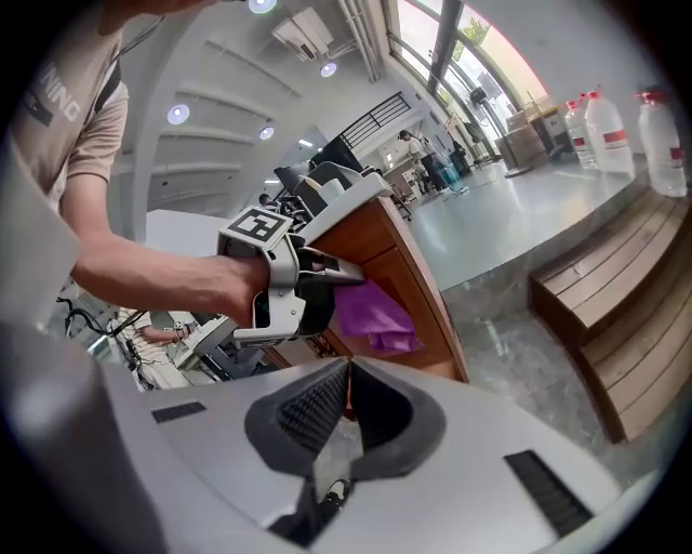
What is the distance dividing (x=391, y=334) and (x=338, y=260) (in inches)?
5.26

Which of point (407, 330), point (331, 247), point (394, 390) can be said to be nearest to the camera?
point (394, 390)

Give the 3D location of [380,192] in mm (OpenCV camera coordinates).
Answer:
(39, -111, 191)

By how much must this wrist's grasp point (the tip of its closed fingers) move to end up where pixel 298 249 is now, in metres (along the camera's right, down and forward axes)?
(-0.053, -0.089, 0.080)

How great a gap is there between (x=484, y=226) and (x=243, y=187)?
7489mm

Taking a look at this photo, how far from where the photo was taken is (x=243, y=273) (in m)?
0.15

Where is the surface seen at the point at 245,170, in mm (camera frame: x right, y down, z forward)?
(-3954, -4160, 4912)

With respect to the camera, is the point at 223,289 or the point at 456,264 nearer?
the point at 223,289

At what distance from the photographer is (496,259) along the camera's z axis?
561 mm

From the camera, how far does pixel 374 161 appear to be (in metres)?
4.79

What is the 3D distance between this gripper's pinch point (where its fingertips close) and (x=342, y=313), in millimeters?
119

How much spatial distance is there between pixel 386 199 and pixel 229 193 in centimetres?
760.5

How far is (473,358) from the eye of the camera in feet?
1.92

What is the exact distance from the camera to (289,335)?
14.4 centimetres

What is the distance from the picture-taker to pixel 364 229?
0.23 m

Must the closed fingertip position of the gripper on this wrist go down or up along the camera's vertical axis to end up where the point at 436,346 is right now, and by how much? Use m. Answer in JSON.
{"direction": "down", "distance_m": 0.086}

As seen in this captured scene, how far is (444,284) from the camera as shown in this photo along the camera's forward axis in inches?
26.52

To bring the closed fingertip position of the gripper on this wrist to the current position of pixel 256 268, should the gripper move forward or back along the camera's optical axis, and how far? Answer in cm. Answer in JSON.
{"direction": "forward", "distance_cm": 4.9}

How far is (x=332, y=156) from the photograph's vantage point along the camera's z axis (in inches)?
51.66

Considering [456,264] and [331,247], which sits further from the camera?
[456,264]

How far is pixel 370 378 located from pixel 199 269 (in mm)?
181

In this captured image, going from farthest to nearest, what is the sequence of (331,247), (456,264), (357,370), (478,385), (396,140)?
1. (396,140)
2. (456,264)
3. (478,385)
4. (331,247)
5. (357,370)

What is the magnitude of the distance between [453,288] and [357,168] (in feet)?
4.32

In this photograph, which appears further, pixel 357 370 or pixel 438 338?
pixel 438 338

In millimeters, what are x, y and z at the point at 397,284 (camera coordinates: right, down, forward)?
(78, 8, 260)

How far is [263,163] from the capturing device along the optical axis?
501.7cm

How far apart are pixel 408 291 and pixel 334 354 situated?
0.849 ft
